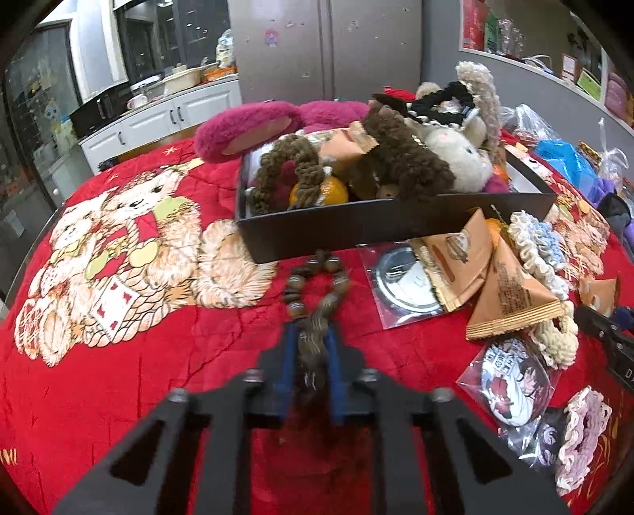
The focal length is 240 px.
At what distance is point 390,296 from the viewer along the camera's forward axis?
0.135 m

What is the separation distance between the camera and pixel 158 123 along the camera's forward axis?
1.167 meters

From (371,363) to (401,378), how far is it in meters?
0.017

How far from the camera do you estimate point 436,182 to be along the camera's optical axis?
4.49 inches

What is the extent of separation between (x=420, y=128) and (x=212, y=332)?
7.70 inches

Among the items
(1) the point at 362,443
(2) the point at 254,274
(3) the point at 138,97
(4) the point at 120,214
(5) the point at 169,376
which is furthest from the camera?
(3) the point at 138,97

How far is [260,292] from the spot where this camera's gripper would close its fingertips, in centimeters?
3.8

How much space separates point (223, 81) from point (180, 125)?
40.2cm

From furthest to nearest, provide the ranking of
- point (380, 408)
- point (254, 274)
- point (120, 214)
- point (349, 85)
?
point (349, 85), point (120, 214), point (254, 274), point (380, 408)

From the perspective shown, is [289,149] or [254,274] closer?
[289,149]

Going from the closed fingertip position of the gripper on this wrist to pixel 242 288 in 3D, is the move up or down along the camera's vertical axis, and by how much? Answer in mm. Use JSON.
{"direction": "up", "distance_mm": 20}

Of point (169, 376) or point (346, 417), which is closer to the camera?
point (346, 417)

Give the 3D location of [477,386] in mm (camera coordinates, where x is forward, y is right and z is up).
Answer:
(93, 86, -63)

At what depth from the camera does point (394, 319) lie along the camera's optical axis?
0.127 meters

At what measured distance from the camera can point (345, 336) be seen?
12.3 cm

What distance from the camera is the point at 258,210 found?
171 millimetres

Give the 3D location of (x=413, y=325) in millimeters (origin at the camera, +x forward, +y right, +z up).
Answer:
(123, 56, -33)

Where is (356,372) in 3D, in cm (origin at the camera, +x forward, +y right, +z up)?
(8.3, 1.7, -3.9)

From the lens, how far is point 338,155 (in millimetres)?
140

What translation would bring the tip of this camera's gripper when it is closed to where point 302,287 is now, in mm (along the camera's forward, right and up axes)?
(13, -5, 22)

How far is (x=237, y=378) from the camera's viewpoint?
7.7 centimetres

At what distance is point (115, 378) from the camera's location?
104mm

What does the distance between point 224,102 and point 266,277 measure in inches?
61.12

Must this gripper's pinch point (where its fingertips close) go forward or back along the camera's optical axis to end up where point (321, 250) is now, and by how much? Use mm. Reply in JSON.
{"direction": "forward", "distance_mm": 24}

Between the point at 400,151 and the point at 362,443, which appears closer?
the point at 362,443

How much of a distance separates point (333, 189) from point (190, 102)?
1591 millimetres

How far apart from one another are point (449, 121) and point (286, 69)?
3.485ft
